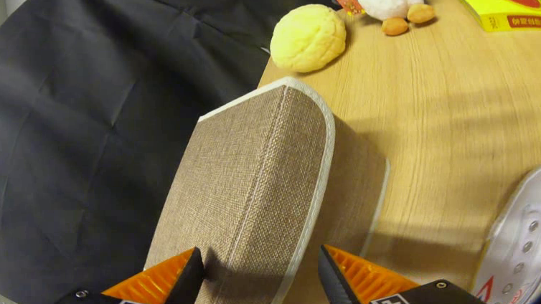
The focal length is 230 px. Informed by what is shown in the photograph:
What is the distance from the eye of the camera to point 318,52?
415mm

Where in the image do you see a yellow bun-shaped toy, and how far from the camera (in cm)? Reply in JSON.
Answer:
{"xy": [308, 37], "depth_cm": 39.4}

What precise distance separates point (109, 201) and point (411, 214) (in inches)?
37.79

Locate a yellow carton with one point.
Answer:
(503, 2)

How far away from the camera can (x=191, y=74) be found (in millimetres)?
878

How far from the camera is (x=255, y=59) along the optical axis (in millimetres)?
953

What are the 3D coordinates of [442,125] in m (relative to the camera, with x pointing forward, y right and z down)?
(0.232, 0.213, -0.038)

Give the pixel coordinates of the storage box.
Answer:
[356,190]

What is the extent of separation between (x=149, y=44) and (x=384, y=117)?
0.904 metres

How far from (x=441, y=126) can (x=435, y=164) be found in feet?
0.185

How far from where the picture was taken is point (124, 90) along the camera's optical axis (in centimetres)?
74.8

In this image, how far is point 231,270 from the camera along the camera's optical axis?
0.125 meters

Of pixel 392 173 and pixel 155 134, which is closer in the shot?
pixel 392 173

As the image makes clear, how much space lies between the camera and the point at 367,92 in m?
0.352

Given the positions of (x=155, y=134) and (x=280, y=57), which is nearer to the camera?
(x=280, y=57)

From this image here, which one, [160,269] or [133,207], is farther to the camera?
[133,207]

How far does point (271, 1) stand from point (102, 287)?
1.569 m

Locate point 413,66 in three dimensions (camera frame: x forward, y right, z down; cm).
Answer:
(29.2, 22.3, -15.2)

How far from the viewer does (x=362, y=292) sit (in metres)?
0.087

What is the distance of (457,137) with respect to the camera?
8.31 inches

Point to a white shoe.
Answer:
(529, 233)

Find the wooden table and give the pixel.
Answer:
[457,97]
